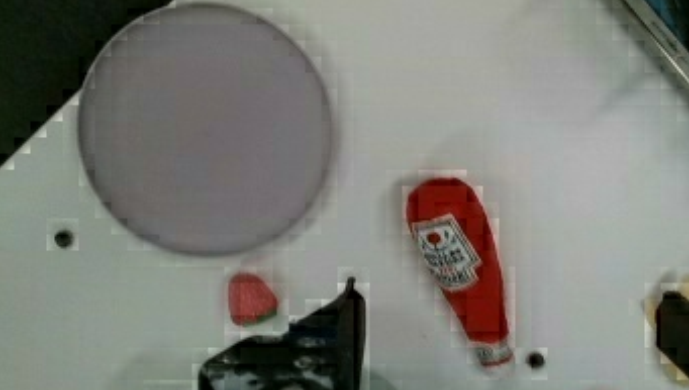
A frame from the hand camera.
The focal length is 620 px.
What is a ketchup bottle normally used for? It is used to store ketchup and squeeze or pour it onto food.
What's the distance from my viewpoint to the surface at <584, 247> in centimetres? 58.2 centimeters.
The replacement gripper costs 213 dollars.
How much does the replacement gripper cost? 213 dollars
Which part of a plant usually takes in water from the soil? The roots
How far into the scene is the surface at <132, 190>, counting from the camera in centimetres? 55.6 centimeters.
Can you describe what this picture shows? A pale surface seen from above holds a round grey disc, a red bottle-shaped item with a white label and a small strawberry-like object, with dark gripper parts at the bottom and right edges.
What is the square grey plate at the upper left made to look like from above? The grey plate-like object at the upper left is round, not square.
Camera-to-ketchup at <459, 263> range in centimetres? 55.1 centimeters.
